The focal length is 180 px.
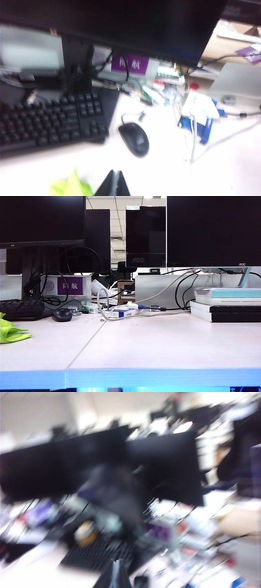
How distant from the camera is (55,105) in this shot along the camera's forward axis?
0.496 metres

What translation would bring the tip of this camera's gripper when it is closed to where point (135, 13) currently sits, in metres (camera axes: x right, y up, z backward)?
(0.012, 0.172, -0.198)

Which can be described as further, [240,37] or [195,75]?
[240,37]

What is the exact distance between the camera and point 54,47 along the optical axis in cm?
55.3

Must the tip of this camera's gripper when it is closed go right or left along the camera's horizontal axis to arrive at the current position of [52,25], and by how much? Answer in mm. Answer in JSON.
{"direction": "left", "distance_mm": 134}

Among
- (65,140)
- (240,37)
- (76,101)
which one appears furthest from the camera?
(240,37)

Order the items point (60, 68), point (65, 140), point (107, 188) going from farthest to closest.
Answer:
1. point (60, 68)
2. point (65, 140)
3. point (107, 188)

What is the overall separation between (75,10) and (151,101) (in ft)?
1.251

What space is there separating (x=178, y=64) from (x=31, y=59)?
476 mm

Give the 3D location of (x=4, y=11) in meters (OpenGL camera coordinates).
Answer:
(-0.225, 0.150, -0.319)

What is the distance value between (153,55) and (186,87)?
381 millimetres

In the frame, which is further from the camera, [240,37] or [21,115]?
[240,37]

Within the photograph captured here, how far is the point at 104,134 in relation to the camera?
0.471m

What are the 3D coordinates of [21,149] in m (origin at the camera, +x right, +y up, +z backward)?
(-0.252, -0.114, -0.418)

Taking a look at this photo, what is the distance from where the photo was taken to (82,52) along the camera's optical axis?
472 mm

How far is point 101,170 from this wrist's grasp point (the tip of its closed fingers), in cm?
38.0

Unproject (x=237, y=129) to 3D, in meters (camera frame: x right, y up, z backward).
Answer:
(0.333, -0.100, -0.598)

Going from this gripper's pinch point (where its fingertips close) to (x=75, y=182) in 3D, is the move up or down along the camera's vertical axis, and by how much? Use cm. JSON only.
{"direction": "down", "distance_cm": 13.5}

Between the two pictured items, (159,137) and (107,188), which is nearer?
(107,188)

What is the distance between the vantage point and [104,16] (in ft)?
0.996

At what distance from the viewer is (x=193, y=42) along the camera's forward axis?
312 mm

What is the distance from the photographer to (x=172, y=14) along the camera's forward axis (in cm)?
28.6

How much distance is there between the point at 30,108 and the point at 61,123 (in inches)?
3.64

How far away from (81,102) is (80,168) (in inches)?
6.74

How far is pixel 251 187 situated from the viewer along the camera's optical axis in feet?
1.541

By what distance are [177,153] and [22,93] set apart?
48.8cm

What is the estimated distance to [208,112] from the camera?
1.920ft
